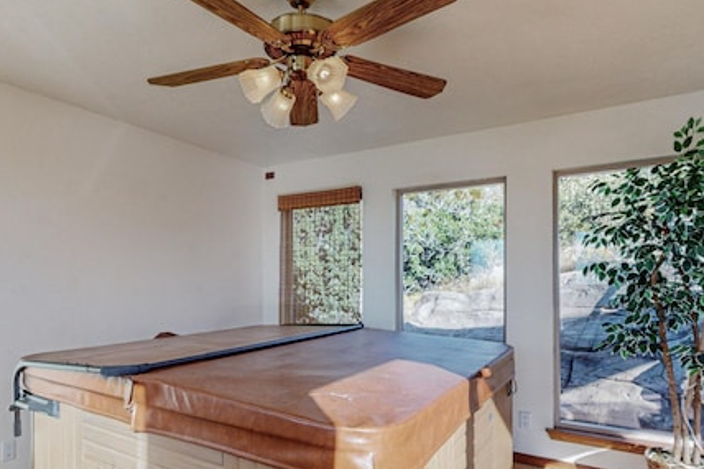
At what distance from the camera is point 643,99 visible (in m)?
3.02

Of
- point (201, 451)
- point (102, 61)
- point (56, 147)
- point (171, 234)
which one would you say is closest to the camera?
point (201, 451)

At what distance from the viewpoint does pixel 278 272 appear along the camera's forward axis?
4423 millimetres

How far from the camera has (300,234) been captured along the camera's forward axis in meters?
4.36

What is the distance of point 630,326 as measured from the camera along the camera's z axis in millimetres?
2718

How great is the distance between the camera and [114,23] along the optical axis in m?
2.05

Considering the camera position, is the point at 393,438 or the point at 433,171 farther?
the point at 433,171

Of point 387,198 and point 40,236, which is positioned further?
point 387,198

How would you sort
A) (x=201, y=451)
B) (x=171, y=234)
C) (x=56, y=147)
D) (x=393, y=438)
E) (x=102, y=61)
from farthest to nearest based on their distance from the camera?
1. (x=171, y=234)
2. (x=56, y=147)
3. (x=102, y=61)
4. (x=201, y=451)
5. (x=393, y=438)

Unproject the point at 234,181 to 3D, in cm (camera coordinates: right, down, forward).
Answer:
(-111, -48, 424)

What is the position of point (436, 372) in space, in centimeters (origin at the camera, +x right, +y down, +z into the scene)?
(32, 53, 172)

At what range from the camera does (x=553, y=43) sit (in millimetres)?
2324

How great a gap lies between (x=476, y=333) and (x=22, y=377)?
2.89m

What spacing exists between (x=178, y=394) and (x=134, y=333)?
2141 mm

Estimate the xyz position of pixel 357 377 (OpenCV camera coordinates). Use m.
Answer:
(0.02, 0.52, 1.59)

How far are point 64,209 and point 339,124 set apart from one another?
76.6 inches

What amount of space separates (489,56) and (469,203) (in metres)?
1.36

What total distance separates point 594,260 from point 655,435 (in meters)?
1.15

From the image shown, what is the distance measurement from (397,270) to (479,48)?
191cm

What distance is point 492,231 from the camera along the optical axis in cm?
350

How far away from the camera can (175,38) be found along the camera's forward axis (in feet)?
7.10

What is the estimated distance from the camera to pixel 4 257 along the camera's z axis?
8.25ft

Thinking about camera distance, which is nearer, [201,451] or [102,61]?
[201,451]
